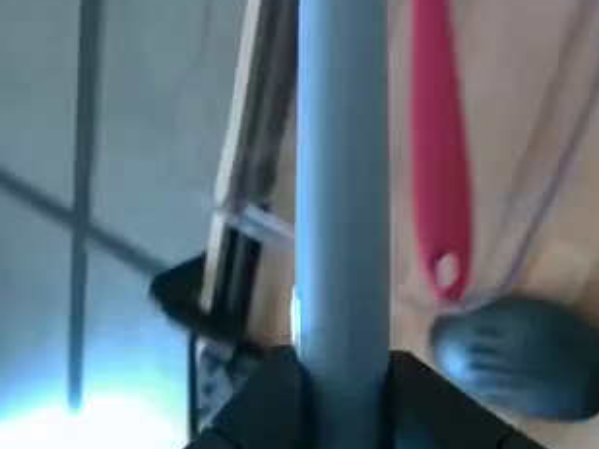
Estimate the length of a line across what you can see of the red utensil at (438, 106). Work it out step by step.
Real size ≈ 1.9 cm
Edges: (409, 108), (462, 106)
Size in pixels = √((462 - 409)² + (108 - 106)²) = 53 px
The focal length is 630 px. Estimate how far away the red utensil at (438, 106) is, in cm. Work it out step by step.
Distance = focal length · real size / size in pixels = 630 · 1.9 / 53 = 22.6 cm
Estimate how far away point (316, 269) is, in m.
0.09
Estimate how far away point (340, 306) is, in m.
0.09
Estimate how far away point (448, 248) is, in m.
0.23
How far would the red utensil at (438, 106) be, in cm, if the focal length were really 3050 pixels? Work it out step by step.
Distance = focal length · real size / size in pixels = 3050 · 1.9 / 53 = 109.3 cm
